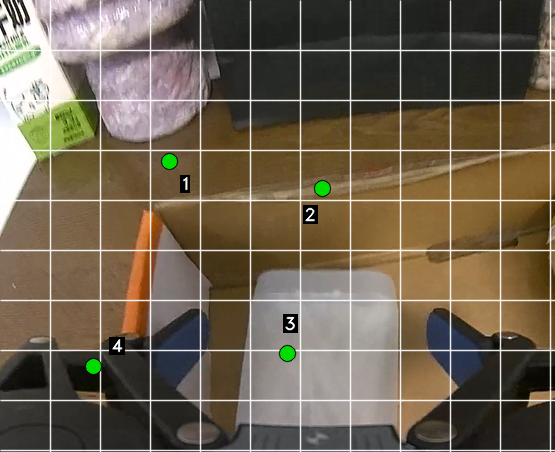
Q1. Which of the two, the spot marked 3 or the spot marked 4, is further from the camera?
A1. spot marked 3

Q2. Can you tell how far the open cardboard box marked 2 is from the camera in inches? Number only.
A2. 7.1

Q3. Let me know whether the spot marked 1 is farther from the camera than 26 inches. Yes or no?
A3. no

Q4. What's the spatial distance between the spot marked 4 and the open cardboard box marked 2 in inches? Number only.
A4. 4.9

